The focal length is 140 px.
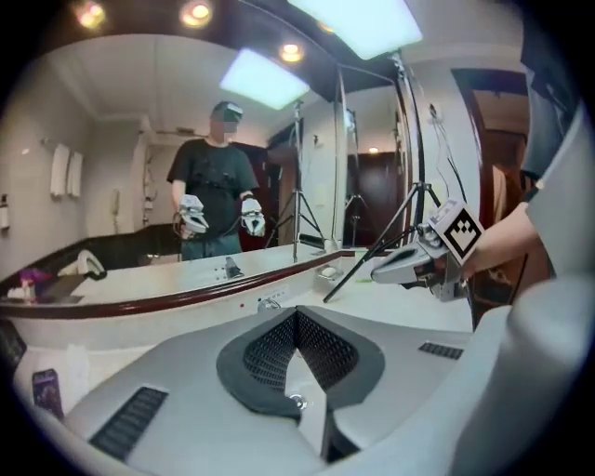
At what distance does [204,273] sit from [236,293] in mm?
428

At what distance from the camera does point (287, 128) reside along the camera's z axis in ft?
4.86

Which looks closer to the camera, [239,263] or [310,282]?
[310,282]

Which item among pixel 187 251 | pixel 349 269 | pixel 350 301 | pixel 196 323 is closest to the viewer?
pixel 196 323

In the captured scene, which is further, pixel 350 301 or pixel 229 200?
pixel 229 200

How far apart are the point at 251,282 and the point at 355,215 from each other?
809 mm

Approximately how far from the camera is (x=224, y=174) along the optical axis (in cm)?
76.8

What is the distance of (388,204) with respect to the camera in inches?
30.94

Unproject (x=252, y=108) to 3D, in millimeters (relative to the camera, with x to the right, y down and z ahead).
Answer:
(-482, -1441, 1216)

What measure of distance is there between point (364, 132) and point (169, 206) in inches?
92.61

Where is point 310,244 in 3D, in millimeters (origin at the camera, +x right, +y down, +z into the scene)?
(129, 66, 1147)

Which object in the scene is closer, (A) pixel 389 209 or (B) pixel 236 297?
(B) pixel 236 297

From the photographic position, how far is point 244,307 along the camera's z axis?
34.9 cm

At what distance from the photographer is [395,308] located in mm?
406

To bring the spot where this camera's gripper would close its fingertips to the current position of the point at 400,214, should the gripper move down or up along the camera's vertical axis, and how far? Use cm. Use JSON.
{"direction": "up", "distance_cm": 12.2}

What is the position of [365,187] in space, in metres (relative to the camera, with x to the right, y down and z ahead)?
(0.465, -0.322, 0.841)

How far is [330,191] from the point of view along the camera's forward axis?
97.8cm

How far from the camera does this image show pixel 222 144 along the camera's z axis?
2.370 ft

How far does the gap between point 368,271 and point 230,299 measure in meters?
0.58

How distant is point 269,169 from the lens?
1.82 metres

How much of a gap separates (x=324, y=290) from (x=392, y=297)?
0.917 feet

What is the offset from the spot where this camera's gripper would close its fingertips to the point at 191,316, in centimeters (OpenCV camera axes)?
(-24.8, 13.4, 14.5)

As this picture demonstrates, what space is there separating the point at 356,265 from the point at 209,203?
32.87 inches

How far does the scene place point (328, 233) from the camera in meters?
1.02

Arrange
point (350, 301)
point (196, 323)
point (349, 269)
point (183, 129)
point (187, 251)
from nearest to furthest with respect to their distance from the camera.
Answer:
point (196, 323) → point (350, 301) → point (349, 269) → point (187, 251) → point (183, 129)

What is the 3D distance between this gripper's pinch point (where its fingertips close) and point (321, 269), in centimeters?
43.6

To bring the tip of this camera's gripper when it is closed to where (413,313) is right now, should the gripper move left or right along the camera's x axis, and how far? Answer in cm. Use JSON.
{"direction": "right", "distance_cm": 40.0}
